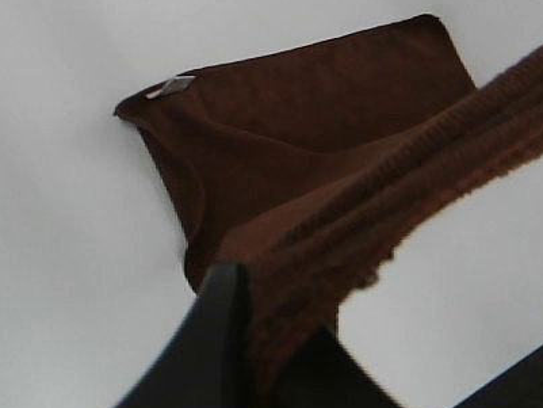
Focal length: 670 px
* **small white tag position in the image:** column 176, row 86
